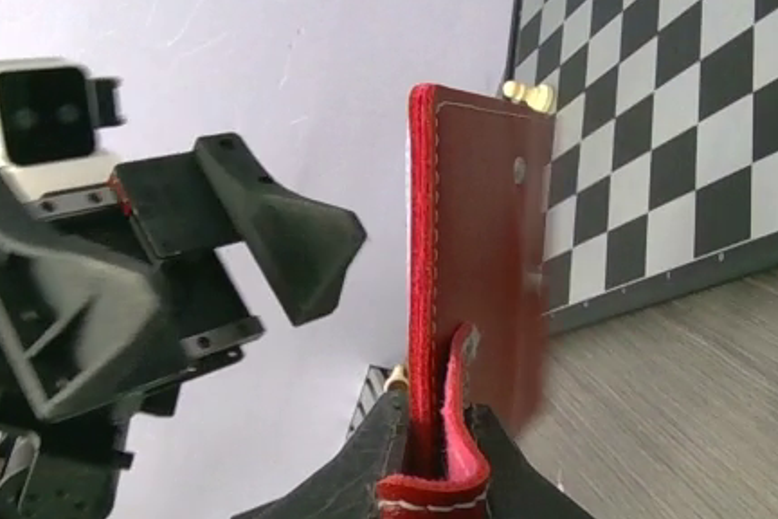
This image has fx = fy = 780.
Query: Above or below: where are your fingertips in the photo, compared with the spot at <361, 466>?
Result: Above.
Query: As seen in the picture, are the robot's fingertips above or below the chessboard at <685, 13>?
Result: Below.
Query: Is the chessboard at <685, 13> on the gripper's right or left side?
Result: Right.
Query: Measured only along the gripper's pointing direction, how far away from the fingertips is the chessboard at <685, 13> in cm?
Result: 30.5cm.
